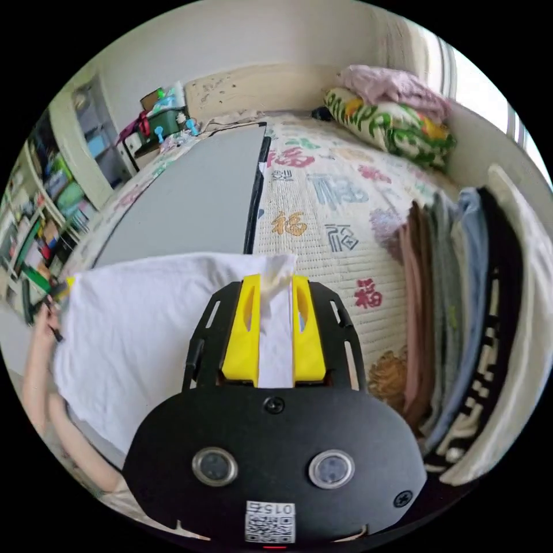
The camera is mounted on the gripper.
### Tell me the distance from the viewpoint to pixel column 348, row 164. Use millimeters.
Close to 498 mm.

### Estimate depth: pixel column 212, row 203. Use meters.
I'd estimate 0.366 m.

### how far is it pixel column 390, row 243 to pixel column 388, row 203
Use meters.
It's about 0.181 m.

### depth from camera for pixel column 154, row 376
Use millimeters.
That's 179 mm.

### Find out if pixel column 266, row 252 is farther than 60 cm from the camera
No

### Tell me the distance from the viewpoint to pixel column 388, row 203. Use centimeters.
Maybe 37.4 cm.

